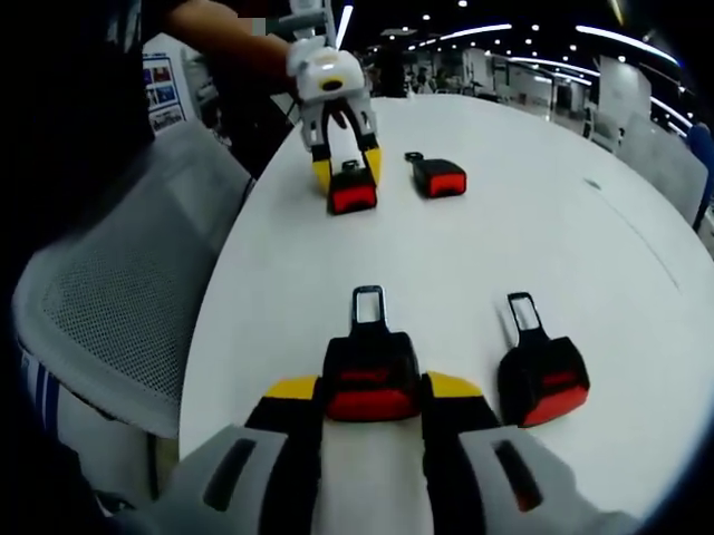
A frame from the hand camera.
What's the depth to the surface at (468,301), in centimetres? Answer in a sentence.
From the viewpoint of this photo, the surface at (468,301) is 15.5 cm away.

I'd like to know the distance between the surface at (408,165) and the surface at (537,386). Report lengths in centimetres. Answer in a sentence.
The actual distance between the surface at (408,165) and the surface at (537,386) is close to 32.9 cm.

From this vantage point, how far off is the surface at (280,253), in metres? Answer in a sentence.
The range from the camera to the surface at (280,253) is 0.225 m.

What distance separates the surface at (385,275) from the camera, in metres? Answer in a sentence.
The camera sees the surface at (385,275) at a depth of 0.184 m.

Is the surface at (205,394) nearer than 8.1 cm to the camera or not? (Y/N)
N

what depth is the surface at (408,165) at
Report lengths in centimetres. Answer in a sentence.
The depth of the surface at (408,165) is 32.6 cm.

